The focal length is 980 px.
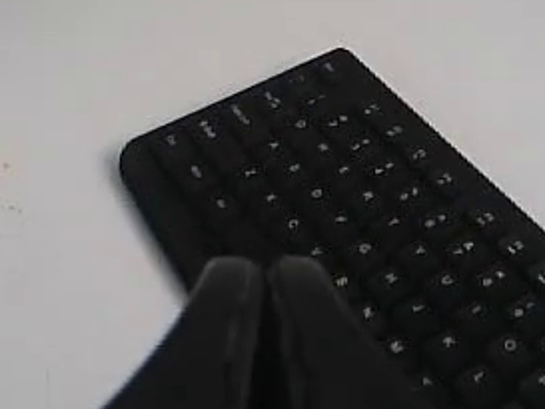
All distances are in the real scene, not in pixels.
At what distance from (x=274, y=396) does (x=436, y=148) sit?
383mm

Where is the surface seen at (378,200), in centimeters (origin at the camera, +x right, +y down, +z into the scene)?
(4.8, -0.2, 45.1)

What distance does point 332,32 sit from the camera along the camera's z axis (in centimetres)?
56.5

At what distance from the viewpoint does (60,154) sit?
498mm

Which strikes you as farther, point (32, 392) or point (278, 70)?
point (278, 70)

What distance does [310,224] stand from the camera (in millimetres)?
444

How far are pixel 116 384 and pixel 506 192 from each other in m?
0.208

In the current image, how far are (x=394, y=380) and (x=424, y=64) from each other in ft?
1.556

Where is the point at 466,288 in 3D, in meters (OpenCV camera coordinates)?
(0.081, 0.035, 0.420)

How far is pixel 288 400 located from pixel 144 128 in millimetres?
430

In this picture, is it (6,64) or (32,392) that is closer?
(32,392)

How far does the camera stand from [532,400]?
0.384 meters

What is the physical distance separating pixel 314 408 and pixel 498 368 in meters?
0.325

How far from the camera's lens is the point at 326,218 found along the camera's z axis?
1.459 ft

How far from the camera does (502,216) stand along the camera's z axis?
0.444m

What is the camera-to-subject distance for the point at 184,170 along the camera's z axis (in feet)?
1.531

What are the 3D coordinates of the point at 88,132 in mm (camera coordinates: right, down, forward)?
(-96, -37, 509)

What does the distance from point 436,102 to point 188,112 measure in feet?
0.434

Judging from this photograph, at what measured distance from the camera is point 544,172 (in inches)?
19.44

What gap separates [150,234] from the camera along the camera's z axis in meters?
0.463
